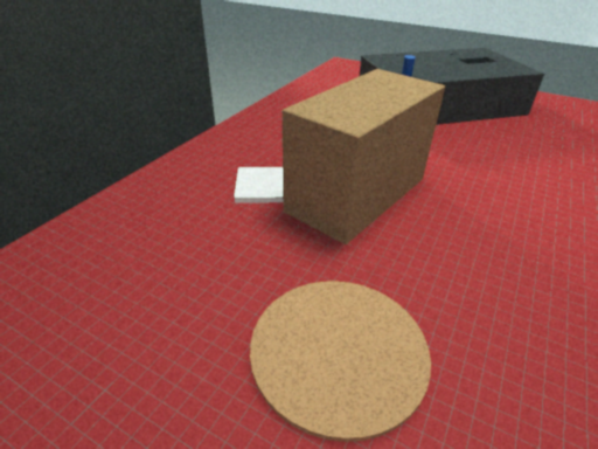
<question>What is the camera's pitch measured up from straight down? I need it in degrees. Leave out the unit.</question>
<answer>52</answer>
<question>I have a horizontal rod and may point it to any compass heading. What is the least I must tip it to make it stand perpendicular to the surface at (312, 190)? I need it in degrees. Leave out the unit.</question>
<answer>0</answer>
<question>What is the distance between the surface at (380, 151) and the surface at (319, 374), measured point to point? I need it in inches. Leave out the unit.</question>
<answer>6</answer>
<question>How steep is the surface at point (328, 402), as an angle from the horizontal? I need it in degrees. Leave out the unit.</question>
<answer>0</answer>
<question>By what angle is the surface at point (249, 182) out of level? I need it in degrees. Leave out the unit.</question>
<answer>0</answer>
